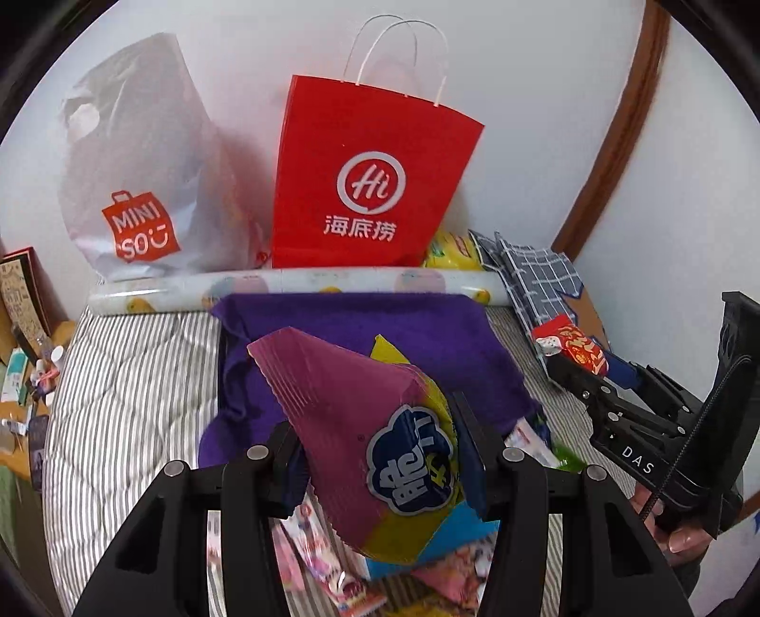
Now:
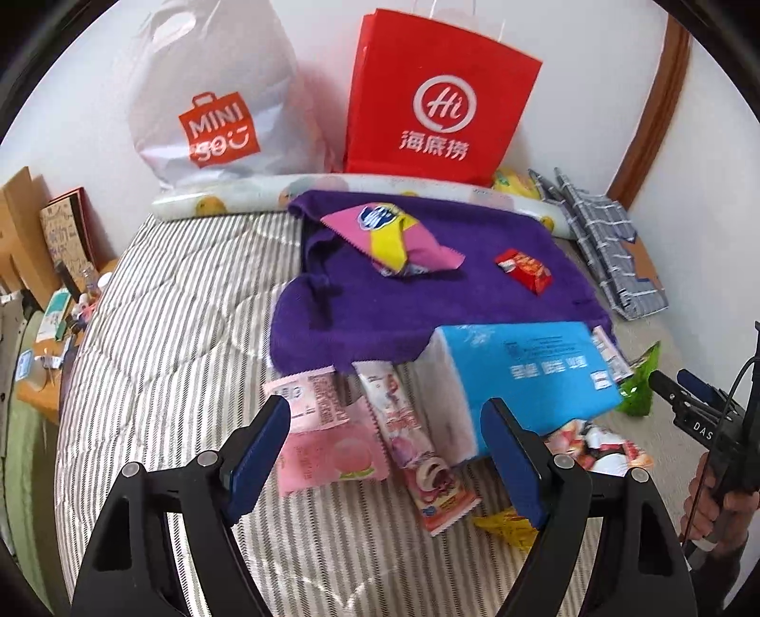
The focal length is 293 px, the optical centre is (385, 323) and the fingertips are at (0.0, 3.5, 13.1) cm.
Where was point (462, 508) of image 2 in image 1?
[371, 605]
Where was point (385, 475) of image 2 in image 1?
[303, 586]
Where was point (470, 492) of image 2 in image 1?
[378, 594]
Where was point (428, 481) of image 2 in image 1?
[339, 589]
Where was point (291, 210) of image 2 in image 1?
[213, 315]
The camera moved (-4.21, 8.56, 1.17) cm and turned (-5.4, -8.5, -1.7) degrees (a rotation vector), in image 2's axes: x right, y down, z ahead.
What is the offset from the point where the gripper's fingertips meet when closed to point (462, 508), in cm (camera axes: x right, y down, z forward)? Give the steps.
Match in image 1: (371, 605)
Lens distortion: too large to triangulate
Depth ≈ 15.6 cm
Right of the camera ≈ 5.0 cm
Down from the camera ≈ 11.9 cm
From the fingertips = (right, down, depth) - fingertips = (5.0, 11.9, 15.6) - (0.0, 3.5, 13.1) = (5.0, 8.4, 2.5) cm
Would closing now pinch that exact spot? no
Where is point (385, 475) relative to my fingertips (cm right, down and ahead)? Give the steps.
Match in image 1: (303, 586)
Lens distortion: too large to triangulate
Depth ≈ 15.3 cm
Right of the camera ≈ 0.0 cm
Down from the camera ≈ 8.8 cm
From the fingertips = (right, down, depth) - fingertips = (0.0, 8.8, 15.3) - (0.0, 3.5, 13.1) = (0.0, 5.3, 2.2) cm
Would closing now pinch that exact spot? no
